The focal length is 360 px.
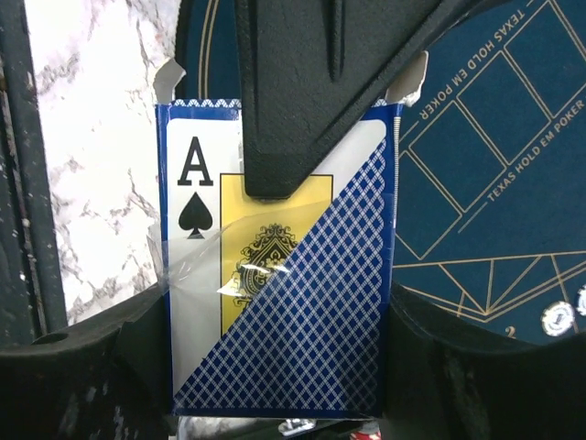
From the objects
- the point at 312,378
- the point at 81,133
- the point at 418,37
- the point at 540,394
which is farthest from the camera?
the point at 81,133

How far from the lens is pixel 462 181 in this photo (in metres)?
0.340

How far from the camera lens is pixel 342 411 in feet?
0.334

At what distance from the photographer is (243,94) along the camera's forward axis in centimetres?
8.8

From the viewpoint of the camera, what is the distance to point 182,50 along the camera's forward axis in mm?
275

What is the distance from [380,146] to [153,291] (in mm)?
77

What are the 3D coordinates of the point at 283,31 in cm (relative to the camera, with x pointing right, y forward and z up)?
(-0.3, 8.5, 4.5)

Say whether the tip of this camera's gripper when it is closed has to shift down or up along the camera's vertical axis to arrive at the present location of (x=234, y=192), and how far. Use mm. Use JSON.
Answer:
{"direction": "up", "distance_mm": 28}

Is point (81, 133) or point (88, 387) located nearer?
point (88, 387)

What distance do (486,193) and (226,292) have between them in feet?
1.066

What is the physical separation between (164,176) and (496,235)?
0.354 meters

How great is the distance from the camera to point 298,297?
0.100 meters

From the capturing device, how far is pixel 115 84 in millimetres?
275

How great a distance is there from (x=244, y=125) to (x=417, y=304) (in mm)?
65

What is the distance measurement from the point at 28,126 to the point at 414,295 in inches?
12.11

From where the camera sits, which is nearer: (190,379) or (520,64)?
(190,379)

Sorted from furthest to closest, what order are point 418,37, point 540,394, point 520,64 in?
1. point 520,64
2. point 418,37
3. point 540,394

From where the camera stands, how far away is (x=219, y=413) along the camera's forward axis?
103 mm

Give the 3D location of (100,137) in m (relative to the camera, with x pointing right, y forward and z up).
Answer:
(-0.154, 0.279, 0.067)

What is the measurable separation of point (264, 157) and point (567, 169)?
392mm

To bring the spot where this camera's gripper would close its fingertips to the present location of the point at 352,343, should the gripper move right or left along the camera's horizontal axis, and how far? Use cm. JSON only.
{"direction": "right", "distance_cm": 1.9}

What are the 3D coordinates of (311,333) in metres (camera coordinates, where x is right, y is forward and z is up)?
(0.004, 0.101, -0.031)

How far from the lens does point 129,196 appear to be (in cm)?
29.2

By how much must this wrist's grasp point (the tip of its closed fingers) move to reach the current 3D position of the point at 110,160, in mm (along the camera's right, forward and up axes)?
(-142, 135, 69)

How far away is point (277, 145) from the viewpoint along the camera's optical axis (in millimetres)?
90

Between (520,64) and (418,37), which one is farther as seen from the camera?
(520,64)

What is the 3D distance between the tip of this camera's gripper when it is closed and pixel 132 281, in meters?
0.207
